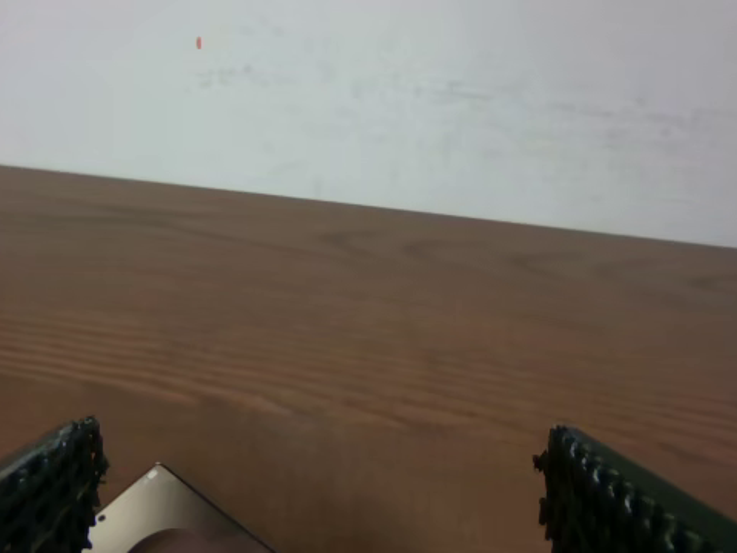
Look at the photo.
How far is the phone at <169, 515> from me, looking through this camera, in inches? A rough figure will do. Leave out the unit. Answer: 9
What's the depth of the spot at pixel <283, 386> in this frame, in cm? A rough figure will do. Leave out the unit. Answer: 34
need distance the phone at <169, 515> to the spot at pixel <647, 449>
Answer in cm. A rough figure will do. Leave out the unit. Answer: 30
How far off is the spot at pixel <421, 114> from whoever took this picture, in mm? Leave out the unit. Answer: 567
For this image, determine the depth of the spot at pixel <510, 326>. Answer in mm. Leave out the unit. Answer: 438
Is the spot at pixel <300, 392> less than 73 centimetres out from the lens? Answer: Yes.
